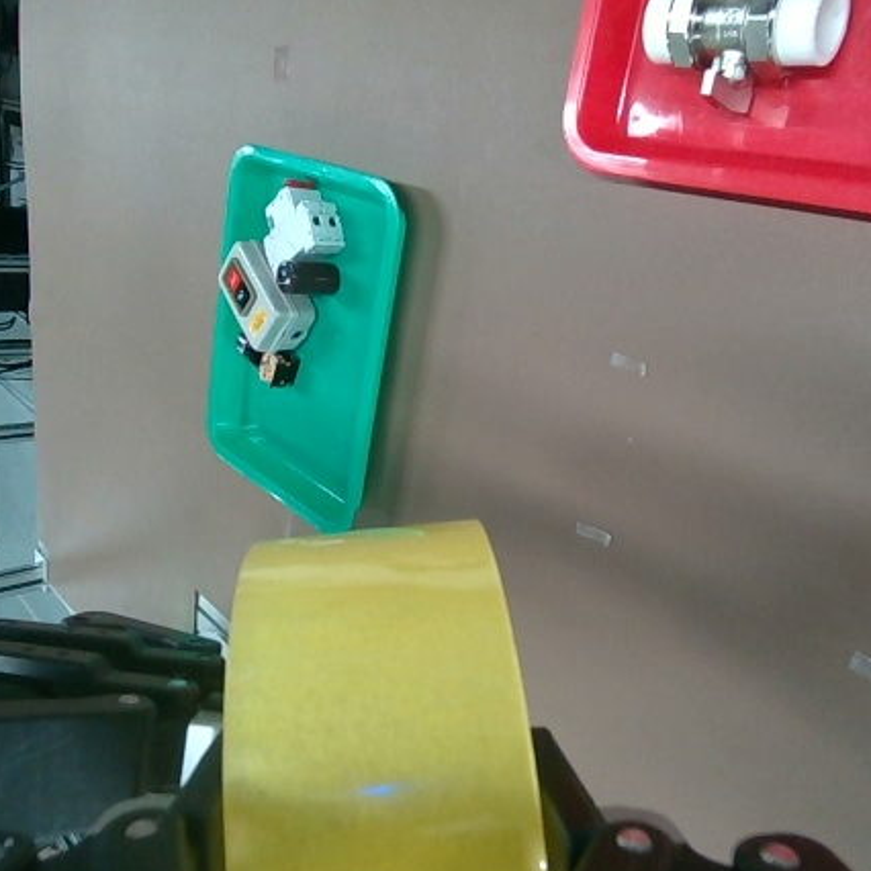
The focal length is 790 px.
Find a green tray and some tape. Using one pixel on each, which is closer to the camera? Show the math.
Green tray: pixel (297, 438), depth ≈ 83.5 cm
Tape: pixel (385, 806), depth ≈ 12.4 cm
Comparison: 12.4 < 83.5
Closer to the camera: tape
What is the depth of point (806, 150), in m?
0.441
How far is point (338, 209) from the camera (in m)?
0.728
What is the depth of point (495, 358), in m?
0.630
